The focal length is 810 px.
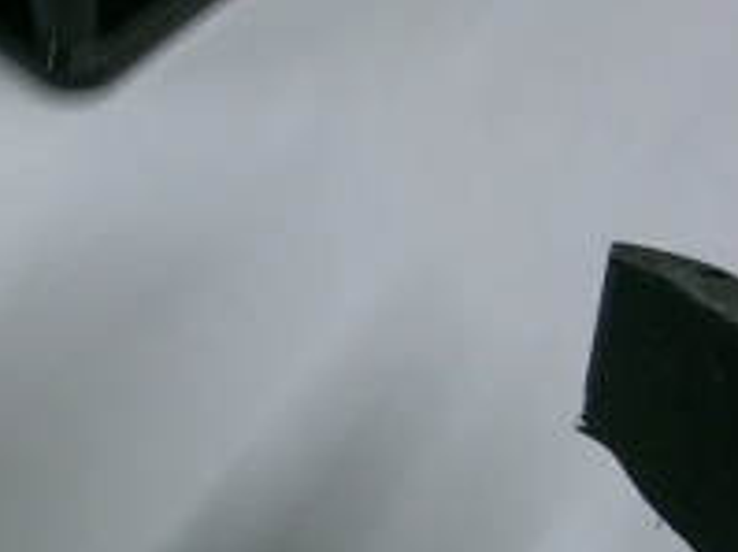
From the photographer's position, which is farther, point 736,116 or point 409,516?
point 736,116

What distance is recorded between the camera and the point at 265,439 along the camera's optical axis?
16.7 centimetres

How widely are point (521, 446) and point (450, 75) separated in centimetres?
10.6

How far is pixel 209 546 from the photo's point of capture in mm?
154

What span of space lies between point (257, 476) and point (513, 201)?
9.6 cm

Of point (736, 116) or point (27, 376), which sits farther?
point (736, 116)

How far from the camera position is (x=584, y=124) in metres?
0.23

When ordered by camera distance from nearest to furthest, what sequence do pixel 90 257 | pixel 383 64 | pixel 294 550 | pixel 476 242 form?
pixel 294 550
pixel 90 257
pixel 476 242
pixel 383 64

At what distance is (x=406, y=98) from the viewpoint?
0.22 meters

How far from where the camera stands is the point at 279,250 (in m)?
0.19

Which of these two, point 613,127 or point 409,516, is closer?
point 409,516

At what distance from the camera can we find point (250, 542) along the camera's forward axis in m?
0.16

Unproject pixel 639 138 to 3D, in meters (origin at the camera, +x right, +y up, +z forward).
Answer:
(0.071, 0.037, 0.232)

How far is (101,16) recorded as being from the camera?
20.2cm

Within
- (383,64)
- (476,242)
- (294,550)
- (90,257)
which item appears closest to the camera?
(294,550)

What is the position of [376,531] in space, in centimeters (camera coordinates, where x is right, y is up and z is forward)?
(0.1, -5.0, 16.3)

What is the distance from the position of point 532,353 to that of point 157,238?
89 mm

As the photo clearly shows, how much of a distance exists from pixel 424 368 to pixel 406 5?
4.65 inches

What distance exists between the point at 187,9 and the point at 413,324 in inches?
4.19

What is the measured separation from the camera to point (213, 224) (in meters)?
0.19

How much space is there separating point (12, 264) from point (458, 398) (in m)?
0.10

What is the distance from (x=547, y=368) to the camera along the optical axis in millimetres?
190

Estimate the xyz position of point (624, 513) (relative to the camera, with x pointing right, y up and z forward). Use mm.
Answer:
(50, -47, 176)
